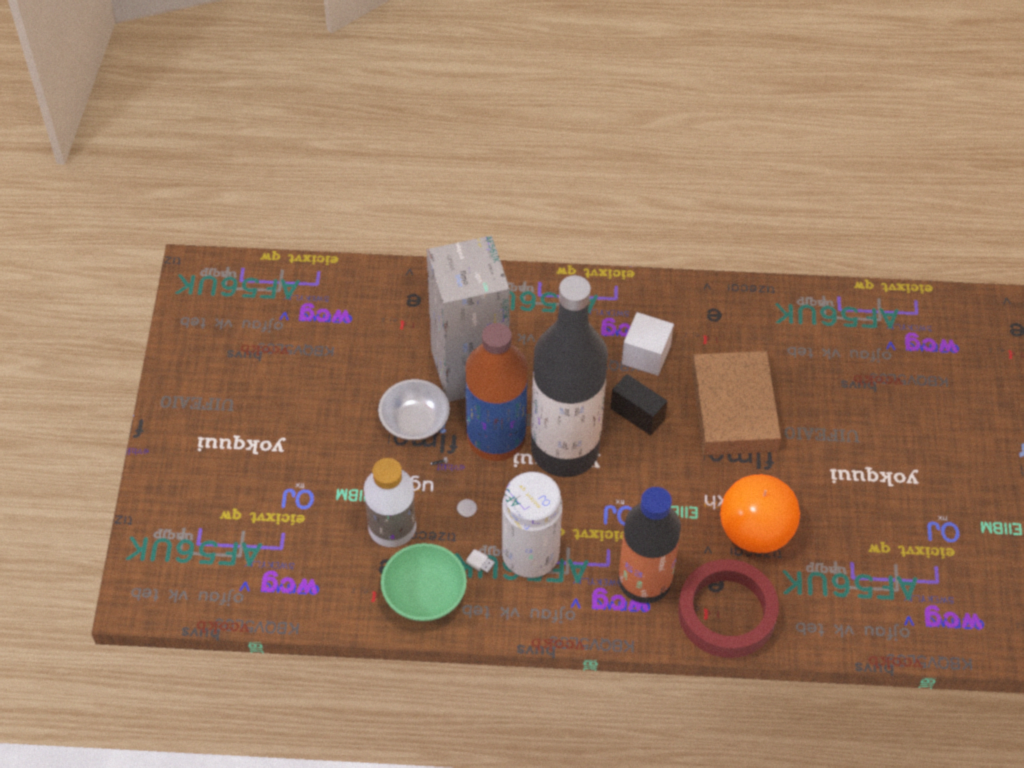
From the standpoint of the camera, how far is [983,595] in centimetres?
201.1

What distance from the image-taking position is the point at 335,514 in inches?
81.01

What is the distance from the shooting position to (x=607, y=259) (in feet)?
10.274

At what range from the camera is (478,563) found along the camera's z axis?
201.7cm

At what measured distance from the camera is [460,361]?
6.810 ft

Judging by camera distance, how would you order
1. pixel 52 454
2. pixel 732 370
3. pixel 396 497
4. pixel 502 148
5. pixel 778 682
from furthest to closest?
pixel 502 148, pixel 52 454, pixel 778 682, pixel 732 370, pixel 396 497

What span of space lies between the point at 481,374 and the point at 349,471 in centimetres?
21.3

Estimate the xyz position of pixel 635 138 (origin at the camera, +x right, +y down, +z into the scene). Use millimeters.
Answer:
(213, -423, 3274)

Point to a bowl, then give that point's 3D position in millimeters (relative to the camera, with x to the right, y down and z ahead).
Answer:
(423, 582), at (-94, 210, 2009)

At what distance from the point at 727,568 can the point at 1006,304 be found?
50.3 centimetres

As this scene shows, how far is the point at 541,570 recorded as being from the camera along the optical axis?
2002 mm

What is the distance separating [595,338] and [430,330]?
12.74 inches

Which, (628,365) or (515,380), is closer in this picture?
(515,380)

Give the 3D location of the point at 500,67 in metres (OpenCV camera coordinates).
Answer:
(-0.020, -0.560, 3.361)

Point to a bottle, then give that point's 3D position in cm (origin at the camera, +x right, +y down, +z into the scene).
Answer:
[496,395], at (-1.6, 1.2, 198.4)

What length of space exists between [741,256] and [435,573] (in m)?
1.281

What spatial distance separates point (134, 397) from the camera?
2976 millimetres

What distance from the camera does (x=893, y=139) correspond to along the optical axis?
3278 millimetres

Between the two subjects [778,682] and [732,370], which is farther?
[778,682]
